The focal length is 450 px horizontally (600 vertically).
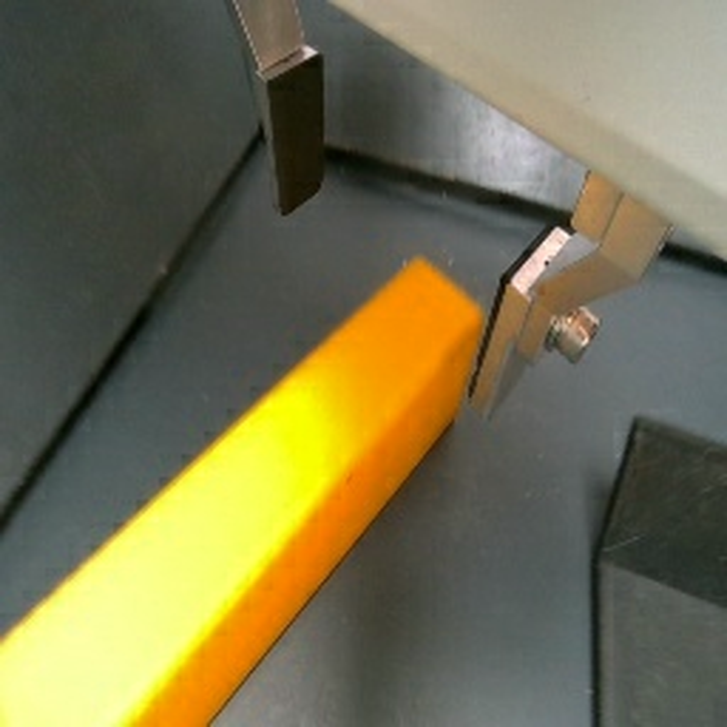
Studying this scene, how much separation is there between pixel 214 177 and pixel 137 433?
0.120 metres

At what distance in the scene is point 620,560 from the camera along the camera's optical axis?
0.511ft

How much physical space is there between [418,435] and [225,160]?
0.573ft

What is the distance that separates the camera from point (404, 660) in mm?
147

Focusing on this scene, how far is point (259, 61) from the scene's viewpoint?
0.453 ft

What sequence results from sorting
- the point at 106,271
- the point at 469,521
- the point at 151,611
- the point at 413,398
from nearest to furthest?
1. the point at 151,611
2. the point at 413,398
3. the point at 469,521
4. the point at 106,271

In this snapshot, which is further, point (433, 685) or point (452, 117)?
point (452, 117)

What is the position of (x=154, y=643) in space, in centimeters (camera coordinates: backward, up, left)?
(-10.1, -4.8, 4.6)

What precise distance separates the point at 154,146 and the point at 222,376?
99mm

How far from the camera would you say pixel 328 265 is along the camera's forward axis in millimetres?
235

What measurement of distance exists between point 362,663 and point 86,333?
0.149 meters

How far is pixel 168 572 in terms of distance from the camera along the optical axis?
10.9cm

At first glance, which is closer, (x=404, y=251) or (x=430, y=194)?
(x=404, y=251)

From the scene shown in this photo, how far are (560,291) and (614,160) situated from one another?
4.7cm

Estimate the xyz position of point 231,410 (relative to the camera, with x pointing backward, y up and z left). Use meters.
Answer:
(-0.190, -0.014, 0.053)

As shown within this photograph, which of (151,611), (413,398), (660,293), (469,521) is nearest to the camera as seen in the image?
(151,611)

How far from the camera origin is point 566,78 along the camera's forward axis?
61 millimetres

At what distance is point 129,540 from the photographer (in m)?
0.112

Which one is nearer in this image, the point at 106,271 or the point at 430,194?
the point at 106,271

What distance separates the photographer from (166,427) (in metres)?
0.185

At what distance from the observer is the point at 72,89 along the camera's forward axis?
7.69 inches

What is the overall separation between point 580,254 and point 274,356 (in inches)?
5.44

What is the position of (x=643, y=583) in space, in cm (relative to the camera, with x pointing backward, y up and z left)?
(-15.3, -5.7, -10.1)
